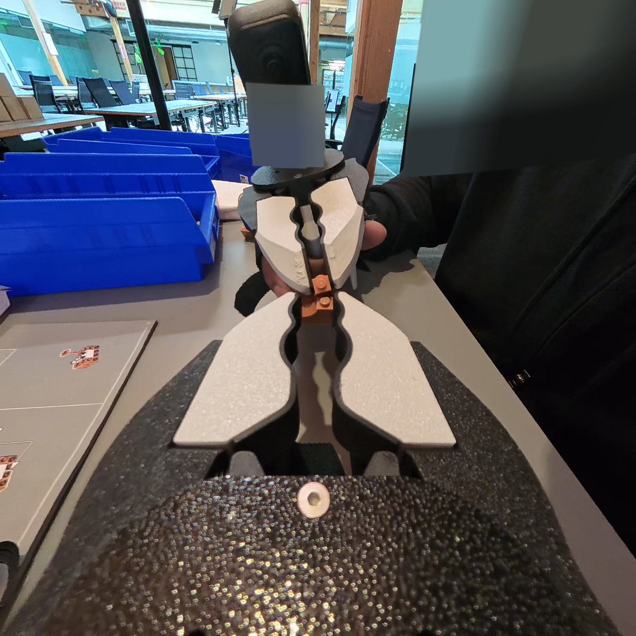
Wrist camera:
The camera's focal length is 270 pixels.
- Which has the lower depth value, the spot at pixel <322, 70> or the grey table at <192, 303>?
- The grey table at <192, 303>
- Tell me how far it is between the grey table at <192, 303> and the spot at pixel <335, 279>. In meters, please.
- Approximately 0.222 m
- From where this photo was taken, how far away is the spot at pixel <282, 305>? In meters, please.
- Approximately 0.114 m
